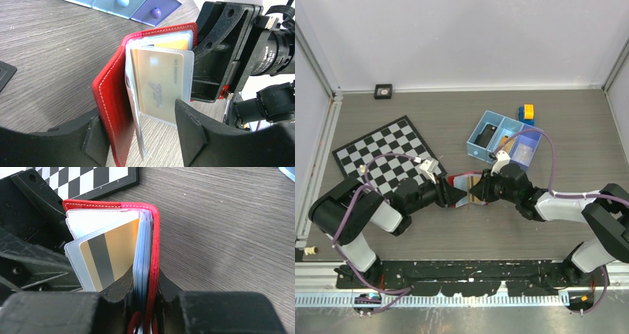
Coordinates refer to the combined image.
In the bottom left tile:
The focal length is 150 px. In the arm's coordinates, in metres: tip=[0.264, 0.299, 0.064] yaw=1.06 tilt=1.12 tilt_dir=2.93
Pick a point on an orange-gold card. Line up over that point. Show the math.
Orange-gold card: pixel (108, 254)
Going straight down, the gripper lands at: (166, 269)
Gap right in the image ≈ -0.008 m
Gap up in the image ≈ 0.009 m
Image right, in the arm's axes = (cos(yaw), sin(yaw)) = (cos(1.06), sin(1.06)) = (0.489, 0.872)
Image up, in the arm's axes = (-sin(yaw), cos(yaw)) = (-0.872, 0.489)
Move = gap right × image right + gap up × image up = -0.008 × (0.489, 0.872) + 0.009 × (-0.872, 0.489) = (-0.012, -0.003) m
Target = tip + move = (0.264, 0.299) + (-0.012, -0.003) = (0.252, 0.296) m
Length of the move = √((-0.012)² + (-0.003)²) = 0.012 m
Already lined up (within 0.02 m)? 0.012 < 0.02, so yes
